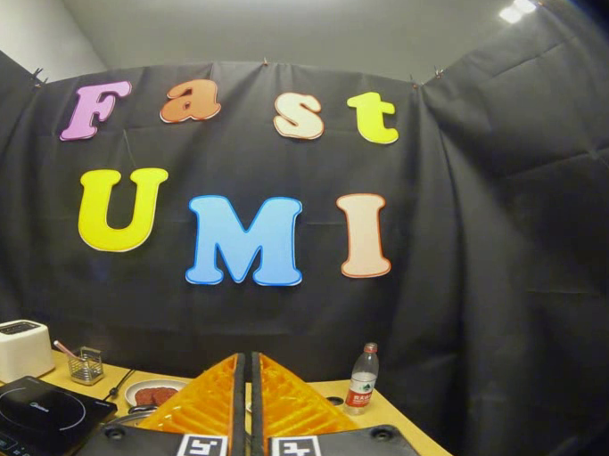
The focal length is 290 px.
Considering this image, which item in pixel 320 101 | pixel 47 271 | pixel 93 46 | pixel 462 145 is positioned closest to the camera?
pixel 47 271

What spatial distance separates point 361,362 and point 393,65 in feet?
8.040

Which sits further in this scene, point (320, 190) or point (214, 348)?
point (320, 190)

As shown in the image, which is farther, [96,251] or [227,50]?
[227,50]

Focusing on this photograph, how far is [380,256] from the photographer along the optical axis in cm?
93.9

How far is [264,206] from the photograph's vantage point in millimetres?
910

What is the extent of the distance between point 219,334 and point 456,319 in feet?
2.541

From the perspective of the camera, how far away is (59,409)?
0.289 meters

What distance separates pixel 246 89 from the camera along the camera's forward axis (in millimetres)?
1017

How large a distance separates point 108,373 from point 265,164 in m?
0.928

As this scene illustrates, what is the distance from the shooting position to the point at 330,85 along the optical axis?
1.097 meters

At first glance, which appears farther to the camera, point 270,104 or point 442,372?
point 270,104

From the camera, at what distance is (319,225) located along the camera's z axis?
929mm

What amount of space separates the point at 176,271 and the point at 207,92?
0.795 metres

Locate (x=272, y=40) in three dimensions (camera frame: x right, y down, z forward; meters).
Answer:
(-0.171, -1.736, 1.871)

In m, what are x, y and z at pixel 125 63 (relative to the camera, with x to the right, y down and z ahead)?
(-1.542, -1.771, 1.850)

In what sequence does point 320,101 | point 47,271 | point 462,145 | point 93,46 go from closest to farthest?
point 47,271 < point 462,145 < point 320,101 < point 93,46

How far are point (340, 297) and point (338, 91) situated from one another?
3.043 feet

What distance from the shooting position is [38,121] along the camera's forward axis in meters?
0.733

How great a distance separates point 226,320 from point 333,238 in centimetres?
44.9

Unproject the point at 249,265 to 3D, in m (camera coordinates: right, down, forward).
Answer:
(-0.168, 0.132, 0.863)

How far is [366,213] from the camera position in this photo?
96.3cm

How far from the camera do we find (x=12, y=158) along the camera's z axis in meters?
0.655
